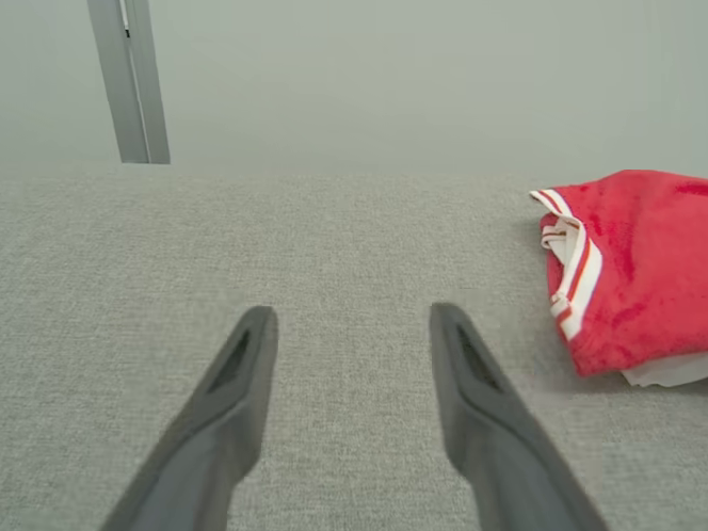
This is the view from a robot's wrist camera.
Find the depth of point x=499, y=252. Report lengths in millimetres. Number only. 344
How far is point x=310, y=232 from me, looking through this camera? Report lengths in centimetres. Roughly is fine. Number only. 35
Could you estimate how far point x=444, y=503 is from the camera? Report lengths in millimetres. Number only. 198
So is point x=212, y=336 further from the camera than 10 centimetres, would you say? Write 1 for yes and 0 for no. 1
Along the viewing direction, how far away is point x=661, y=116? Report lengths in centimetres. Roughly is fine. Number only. 74
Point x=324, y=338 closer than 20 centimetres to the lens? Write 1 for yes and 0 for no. 0
